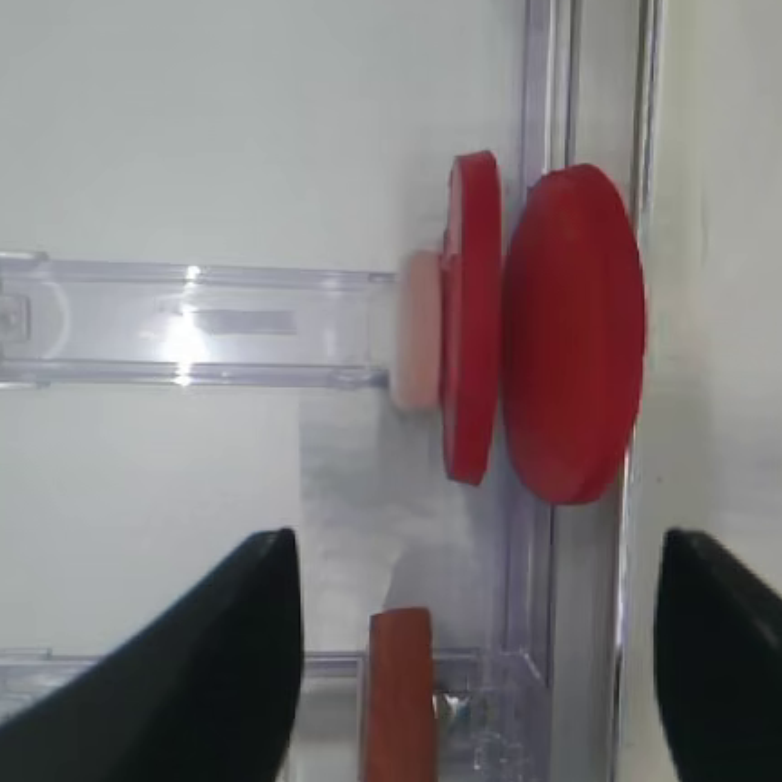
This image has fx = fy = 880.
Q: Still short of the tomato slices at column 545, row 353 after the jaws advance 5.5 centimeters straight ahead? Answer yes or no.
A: Yes.
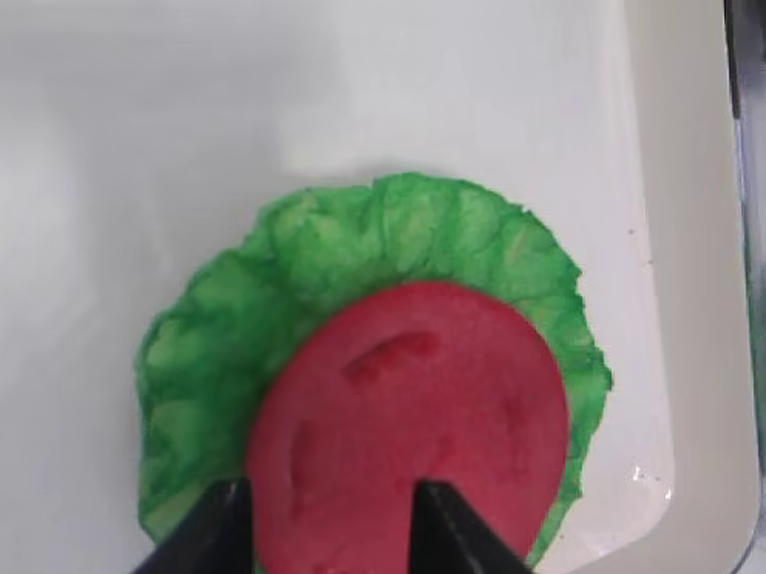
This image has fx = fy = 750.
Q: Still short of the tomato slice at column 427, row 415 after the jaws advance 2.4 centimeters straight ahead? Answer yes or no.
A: Yes.
